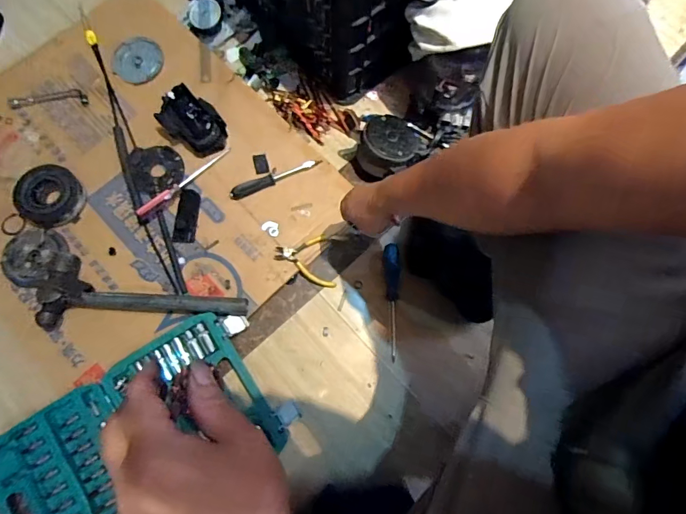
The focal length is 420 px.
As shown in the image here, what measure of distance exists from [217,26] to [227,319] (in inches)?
24.21

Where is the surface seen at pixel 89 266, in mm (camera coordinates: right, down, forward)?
(-447, 16, 735)

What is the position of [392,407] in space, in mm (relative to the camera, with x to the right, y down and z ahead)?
(81, 245, 678)

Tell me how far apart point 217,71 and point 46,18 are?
0.401 meters

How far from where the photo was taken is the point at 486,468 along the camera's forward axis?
0.330 metres

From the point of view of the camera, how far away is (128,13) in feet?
2.783

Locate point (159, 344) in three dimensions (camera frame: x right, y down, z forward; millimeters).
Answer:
(-292, 140, 666)

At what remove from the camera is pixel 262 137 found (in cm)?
78.3

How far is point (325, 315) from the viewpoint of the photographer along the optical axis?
2.370 feet

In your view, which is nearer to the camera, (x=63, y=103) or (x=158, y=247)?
(x=158, y=247)

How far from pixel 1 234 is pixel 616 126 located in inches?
36.46

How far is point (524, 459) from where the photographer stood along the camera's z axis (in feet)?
1.079

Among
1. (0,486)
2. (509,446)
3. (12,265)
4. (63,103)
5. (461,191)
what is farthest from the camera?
(63,103)

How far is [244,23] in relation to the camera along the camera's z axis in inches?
34.90

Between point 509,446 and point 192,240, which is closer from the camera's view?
point 509,446

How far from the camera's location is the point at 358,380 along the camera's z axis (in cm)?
69.3

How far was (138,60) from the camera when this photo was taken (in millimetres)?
834

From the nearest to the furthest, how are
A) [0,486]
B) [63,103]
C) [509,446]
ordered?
[509,446], [0,486], [63,103]

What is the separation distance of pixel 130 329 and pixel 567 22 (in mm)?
731

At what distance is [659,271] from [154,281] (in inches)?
27.44

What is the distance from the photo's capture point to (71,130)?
0.800 metres

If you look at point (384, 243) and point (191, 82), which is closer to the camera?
point (384, 243)

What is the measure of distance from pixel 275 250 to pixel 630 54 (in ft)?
1.776
